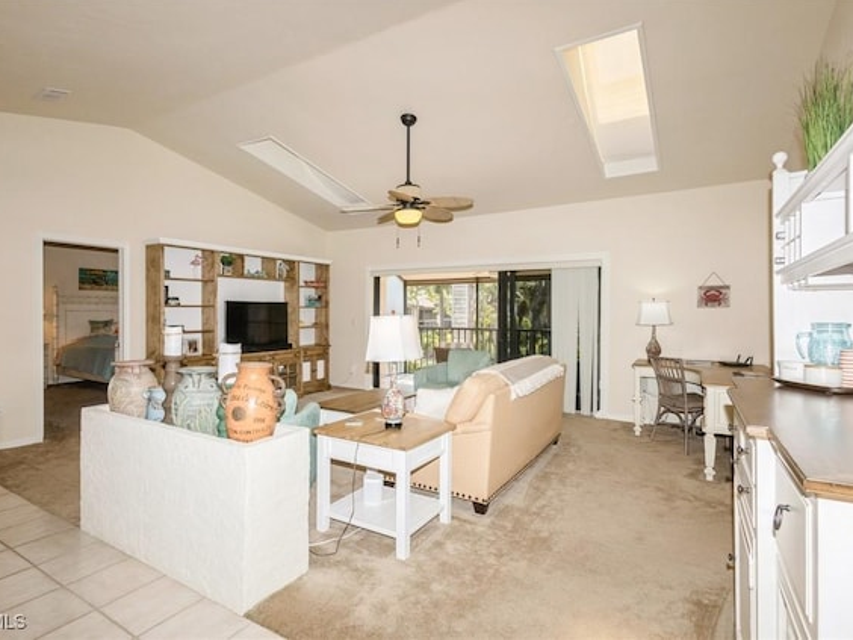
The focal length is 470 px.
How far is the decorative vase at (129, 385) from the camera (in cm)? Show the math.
Endpoints: (132, 360), (132, 417)
True size ≈ 32.4 cm
Apparent size = 417 - 360 = 57 px
Distance = focal length · true size / apparent size = 470 · 32.4 / 57 = 267.2 cm
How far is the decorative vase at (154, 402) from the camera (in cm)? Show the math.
Endpoints: (156, 386), (155, 421)
True size ≈ 19.4 cm
Apparent size = √((156 - 155)² + (421 - 386)²) = 35 px
Distance = focal length · true size / apparent size = 470 · 19.4 / 35 = 260.5 cm
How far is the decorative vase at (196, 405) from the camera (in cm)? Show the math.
Endpoints: (196, 366), (196, 432)
True size ≈ 33.5 cm
Apparent size = 432 - 366 = 66 px
Distance = focal length · true size / apparent size = 470 · 33.5 / 66 = 238.6 cm
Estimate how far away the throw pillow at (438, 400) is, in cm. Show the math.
Endpoints: (413, 412), (457, 387)
True size ≈ 35.5 cm
Apparent size = √((457 - 413)² + (412 - 387)²) = 51 px
Distance = focal length · true size / apparent size = 470 · 35.5 / 51 = 327.2 cm
